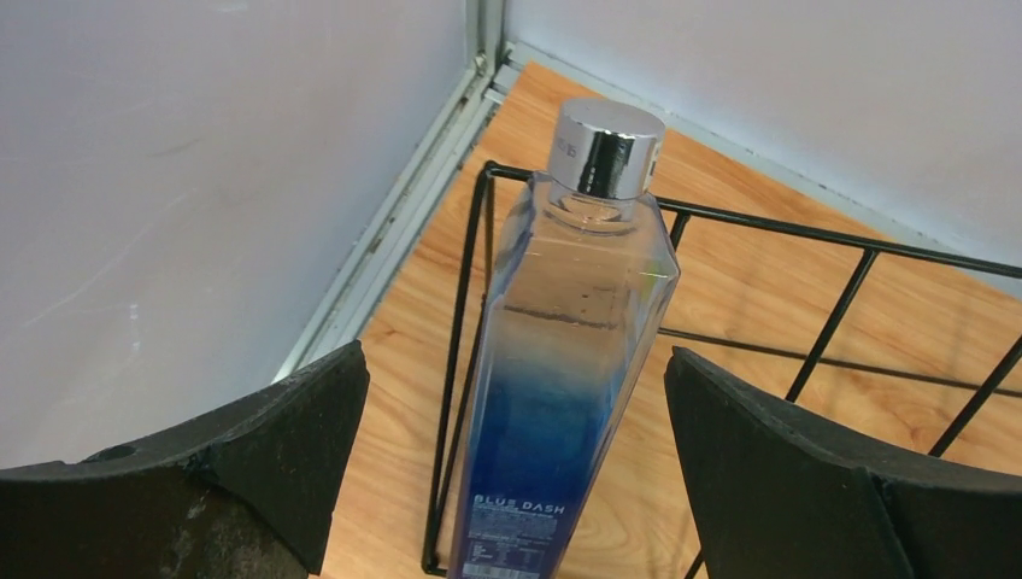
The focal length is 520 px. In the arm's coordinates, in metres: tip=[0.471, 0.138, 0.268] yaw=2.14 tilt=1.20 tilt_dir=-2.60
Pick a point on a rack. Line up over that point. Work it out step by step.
Rack: pixel (494, 171)
Where the gripper would land: (507, 379)
Gap right in the picture ≈ -0.007 m
Gap up in the picture ≈ 0.084 m
Picture right, in the arm's axes = (cos(yaw), sin(yaw)) = (cos(2.14), sin(2.14)) = (-0.539, 0.842)
Picture up, in the arm's axes = (-sin(yaw), cos(yaw)) = (-0.842, -0.539)
Move = gap right * picture right + gap up * picture up = -0.007 * (-0.539, 0.842) + 0.084 * (-0.842, -0.539) = (-0.067, -0.051) m
Goal = tip + move = (0.471, 0.138) + (-0.067, -0.051) = (0.404, 0.087) m
Length of the move = sqrt((-0.067)^2 + (-0.051)^2) = 0.084 m
Lined up before moving (within 0.02 m)? 0.084 >= 0.02, so no
